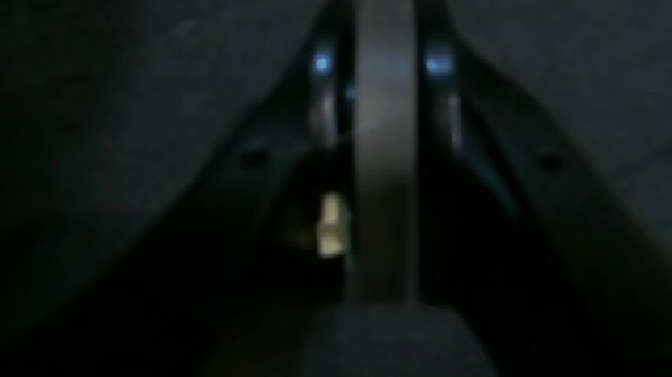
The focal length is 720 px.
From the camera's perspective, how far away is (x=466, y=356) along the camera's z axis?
22.3cm

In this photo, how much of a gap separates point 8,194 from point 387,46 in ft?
0.35

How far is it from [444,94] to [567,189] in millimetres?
23

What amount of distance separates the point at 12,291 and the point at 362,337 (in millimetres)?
90

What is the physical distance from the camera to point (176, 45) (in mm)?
173

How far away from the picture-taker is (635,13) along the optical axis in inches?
8.78

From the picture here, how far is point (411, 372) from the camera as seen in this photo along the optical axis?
21.7 centimetres

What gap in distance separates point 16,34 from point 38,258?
5.0 cm

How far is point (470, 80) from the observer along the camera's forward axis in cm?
9.1

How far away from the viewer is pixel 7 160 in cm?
16.4

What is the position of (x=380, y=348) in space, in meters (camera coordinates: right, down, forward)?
(0.013, 0.045, 0.212)

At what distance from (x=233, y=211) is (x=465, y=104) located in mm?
32

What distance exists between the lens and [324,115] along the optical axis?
9.0 centimetres

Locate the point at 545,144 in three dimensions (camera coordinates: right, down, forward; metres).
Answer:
(0.024, -0.005, 0.080)

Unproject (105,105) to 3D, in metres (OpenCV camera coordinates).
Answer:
(-0.053, -0.020, 0.169)

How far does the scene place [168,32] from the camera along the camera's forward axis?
17.2 cm

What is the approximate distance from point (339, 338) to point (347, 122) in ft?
0.41

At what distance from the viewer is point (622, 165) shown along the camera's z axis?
0.753ft
